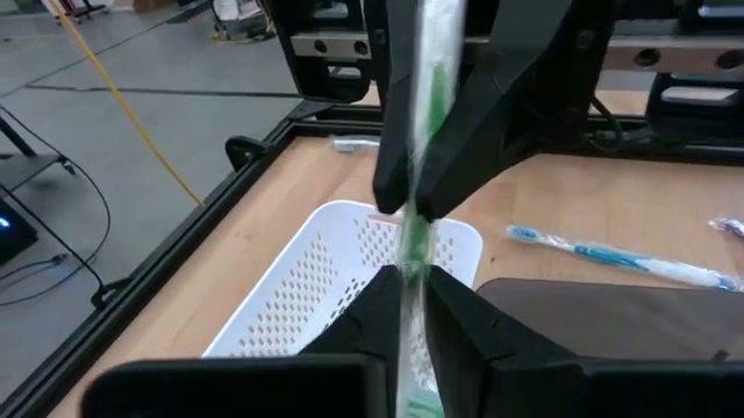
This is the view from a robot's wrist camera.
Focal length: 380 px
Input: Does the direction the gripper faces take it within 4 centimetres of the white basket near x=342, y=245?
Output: no
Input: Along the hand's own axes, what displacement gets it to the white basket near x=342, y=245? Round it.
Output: left 4 centimetres, down 9 centimetres and forward 23 centimetres
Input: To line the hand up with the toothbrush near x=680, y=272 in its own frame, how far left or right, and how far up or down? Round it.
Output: right 25 centimetres and down 10 centimetres
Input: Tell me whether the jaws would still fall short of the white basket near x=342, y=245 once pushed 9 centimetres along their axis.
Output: yes
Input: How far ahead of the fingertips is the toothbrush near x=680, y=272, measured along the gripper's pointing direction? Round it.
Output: 18 centimetres
